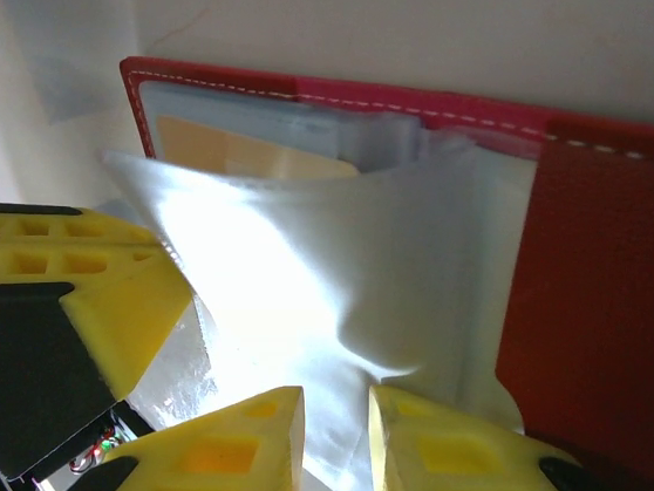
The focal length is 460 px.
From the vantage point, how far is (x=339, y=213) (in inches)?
2.92

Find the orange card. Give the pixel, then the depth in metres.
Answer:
(240, 150), 0.090 metres

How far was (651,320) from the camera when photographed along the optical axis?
5.5cm

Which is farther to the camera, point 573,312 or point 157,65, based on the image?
point 157,65

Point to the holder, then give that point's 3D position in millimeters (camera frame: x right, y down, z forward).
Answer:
(615, 314), at (37, 9, 58)

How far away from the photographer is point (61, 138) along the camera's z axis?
18.4 centimetres

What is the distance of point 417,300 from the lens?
0.075m

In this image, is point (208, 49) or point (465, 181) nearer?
point (465, 181)

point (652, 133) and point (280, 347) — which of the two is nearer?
point (652, 133)

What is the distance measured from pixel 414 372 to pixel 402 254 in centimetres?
2.4

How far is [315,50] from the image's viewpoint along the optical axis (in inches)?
3.04

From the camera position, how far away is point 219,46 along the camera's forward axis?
0.093 m

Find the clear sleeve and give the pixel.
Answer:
(334,279)

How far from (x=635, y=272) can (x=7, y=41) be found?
0.219m

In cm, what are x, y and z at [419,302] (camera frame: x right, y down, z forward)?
(1.5, 0.9, 7.5)

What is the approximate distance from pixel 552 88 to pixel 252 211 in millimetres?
54

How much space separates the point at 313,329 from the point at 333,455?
43 mm

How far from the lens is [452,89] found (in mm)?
64

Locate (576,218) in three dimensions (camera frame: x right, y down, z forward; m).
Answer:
(0.031, -0.003, 0.056)

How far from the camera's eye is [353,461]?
112 millimetres
